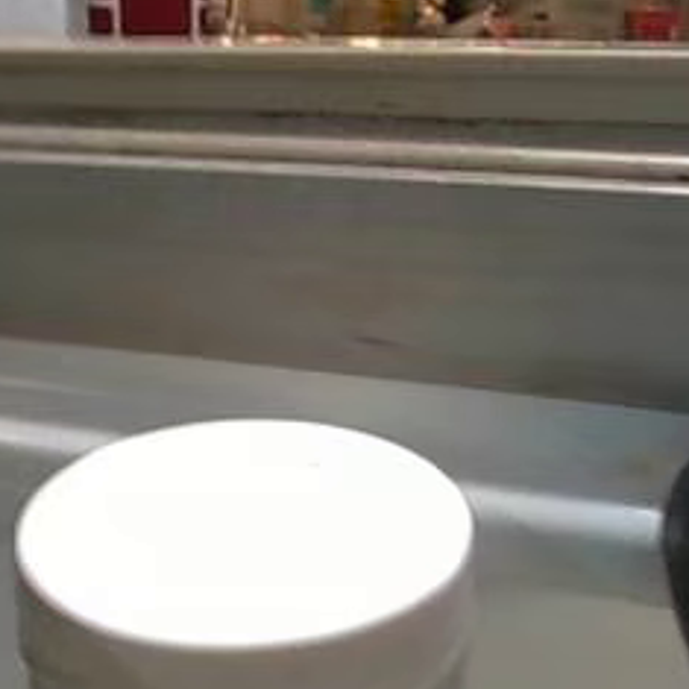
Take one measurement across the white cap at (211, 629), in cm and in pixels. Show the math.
Actual span ~ 3.2 cm
Edge pixels: (21, 636), (469, 621)
Apparent span = sqrt((469 - 21)**2 + (636 - 621)**2) = 448 px
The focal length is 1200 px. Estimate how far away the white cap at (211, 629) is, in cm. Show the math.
Distance from the camera = focal length * actual span / apparent span = 1200 * 3.2 / 448 = 8.6 cm
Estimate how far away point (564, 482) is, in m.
0.118
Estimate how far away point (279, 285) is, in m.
0.130
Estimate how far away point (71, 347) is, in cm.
14.6
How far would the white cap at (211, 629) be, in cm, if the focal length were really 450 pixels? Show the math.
Distance from the camera = focal length * actual span / apparent span = 450 * 3.2 / 448 = 3.2 cm
